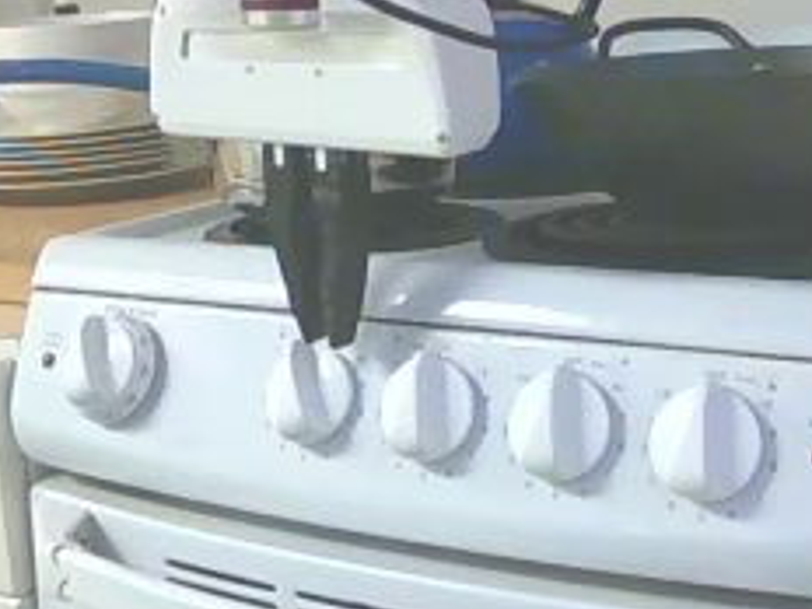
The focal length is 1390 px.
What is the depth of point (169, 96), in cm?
70.0
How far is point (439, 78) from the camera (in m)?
0.586
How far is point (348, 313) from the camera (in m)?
0.674
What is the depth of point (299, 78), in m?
0.642
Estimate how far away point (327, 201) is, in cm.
65.1
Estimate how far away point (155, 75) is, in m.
0.705
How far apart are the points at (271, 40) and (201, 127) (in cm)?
6.8
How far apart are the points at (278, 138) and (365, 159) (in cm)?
4.3
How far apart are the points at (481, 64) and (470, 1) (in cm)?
2.8
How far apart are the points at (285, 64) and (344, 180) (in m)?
0.060
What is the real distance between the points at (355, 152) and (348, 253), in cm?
5.1
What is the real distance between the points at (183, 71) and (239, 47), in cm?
4.1
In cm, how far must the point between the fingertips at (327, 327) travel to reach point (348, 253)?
4.2
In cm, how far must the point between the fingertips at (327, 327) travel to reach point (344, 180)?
7.9
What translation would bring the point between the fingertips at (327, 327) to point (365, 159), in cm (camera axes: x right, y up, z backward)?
2.1, 8.2, 2.4
